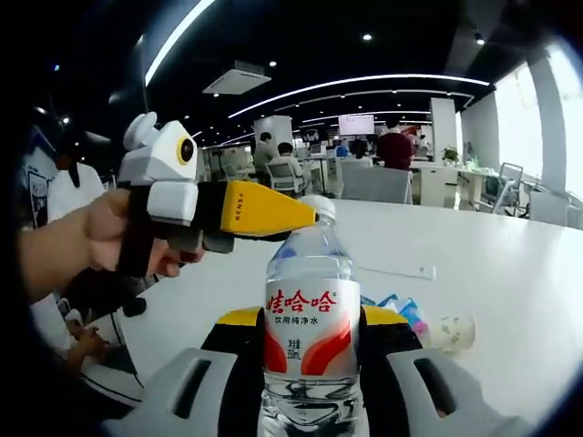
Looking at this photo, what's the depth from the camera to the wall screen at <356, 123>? 2.93 meters
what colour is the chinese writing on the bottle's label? red
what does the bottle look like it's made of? it looks like clear plastic.
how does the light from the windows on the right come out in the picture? it's very bright and looks washed out.
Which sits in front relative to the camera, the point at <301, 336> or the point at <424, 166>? the point at <301, 336>
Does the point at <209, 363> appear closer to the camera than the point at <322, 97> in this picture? yes
